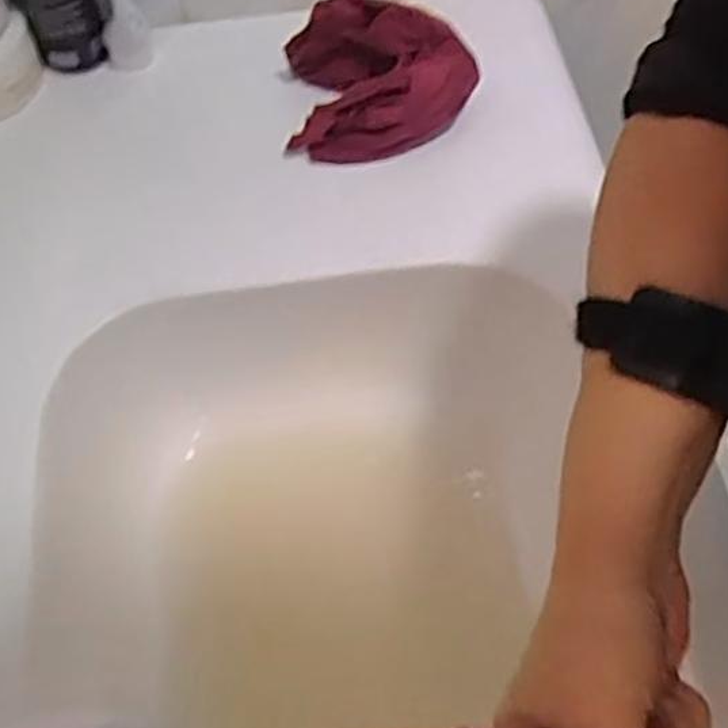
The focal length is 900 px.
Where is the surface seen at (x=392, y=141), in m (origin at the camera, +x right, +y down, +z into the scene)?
(0.020, -0.153, 0.612)

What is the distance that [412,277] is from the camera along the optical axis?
58.8 centimetres

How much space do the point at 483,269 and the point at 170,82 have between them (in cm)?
28.7

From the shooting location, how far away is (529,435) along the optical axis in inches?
26.23

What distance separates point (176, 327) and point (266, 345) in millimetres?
62

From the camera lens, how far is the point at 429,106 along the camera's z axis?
23.94 inches

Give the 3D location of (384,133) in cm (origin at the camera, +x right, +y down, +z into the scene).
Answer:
(1.4, -15.8, 60.9)

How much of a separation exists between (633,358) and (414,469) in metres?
0.335

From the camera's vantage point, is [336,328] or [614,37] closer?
[336,328]

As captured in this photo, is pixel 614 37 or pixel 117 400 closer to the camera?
pixel 117 400

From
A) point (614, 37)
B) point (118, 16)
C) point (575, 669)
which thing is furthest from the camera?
point (614, 37)

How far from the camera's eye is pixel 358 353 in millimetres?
621

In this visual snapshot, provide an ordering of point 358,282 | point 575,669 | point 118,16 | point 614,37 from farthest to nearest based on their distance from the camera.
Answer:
point 614,37
point 118,16
point 358,282
point 575,669

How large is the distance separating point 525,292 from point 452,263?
6.2cm

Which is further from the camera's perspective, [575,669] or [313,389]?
[313,389]

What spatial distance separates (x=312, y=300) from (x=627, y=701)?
1.114 ft

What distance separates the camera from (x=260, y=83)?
0.671 metres

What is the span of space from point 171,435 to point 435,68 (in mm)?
308

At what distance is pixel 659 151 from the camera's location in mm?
349

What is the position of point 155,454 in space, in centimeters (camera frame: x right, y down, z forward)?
(-14.3, 6.2, 61.2)

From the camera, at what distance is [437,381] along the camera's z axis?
64.3 centimetres

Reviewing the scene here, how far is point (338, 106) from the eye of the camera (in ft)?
1.998

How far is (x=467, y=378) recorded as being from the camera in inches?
25.39
